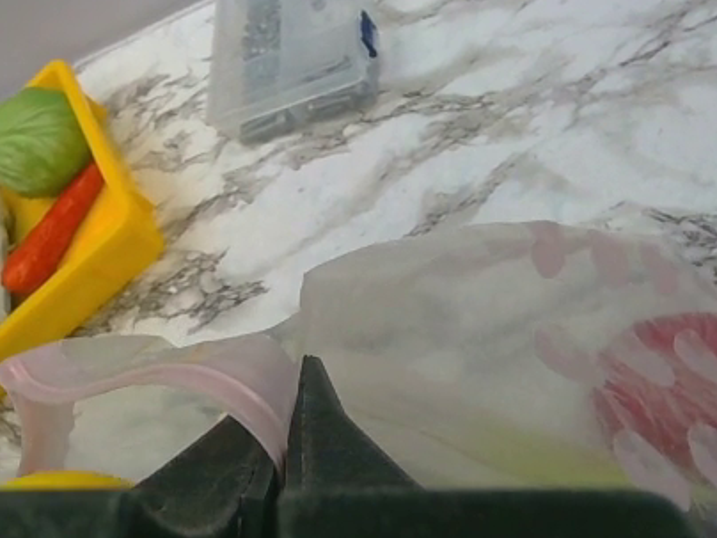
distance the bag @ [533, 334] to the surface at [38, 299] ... 370 mm
